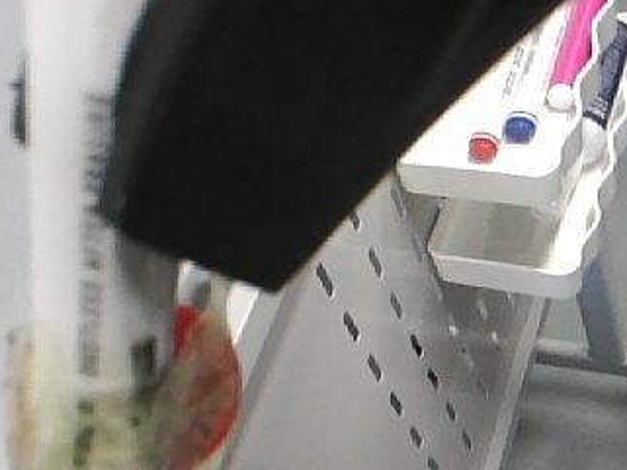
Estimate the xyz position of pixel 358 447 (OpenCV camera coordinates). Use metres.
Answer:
(0.024, 0.112, 0.505)

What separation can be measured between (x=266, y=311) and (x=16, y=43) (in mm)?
161

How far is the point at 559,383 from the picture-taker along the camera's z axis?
1.202 metres

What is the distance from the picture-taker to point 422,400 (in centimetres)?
58.9

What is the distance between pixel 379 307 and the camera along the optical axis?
518 mm

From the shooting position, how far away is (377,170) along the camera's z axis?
82mm

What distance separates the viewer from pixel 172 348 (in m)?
0.098

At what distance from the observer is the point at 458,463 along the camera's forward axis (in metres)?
0.664

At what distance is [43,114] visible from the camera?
0.082 m

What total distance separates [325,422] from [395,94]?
1.318ft

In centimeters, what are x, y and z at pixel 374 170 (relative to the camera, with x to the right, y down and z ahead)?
(0.5, -0.5, 8.2)

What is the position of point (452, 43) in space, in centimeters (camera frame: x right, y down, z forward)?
(1.1, -1.5, 7.7)

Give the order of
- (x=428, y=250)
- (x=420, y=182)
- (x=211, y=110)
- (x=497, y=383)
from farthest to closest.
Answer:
(x=497, y=383), (x=428, y=250), (x=420, y=182), (x=211, y=110)

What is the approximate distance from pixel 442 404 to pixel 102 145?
563 mm

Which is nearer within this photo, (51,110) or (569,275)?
(51,110)

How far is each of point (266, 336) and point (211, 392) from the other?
277mm

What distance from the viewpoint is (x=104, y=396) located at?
9.1 centimetres

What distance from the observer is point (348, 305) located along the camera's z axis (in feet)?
1.581

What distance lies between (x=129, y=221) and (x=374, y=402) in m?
0.450

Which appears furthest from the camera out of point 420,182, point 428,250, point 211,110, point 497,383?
point 497,383

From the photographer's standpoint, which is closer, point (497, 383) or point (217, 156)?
point (217, 156)

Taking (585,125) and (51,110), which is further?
(585,125)

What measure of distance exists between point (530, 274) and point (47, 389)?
0.485m
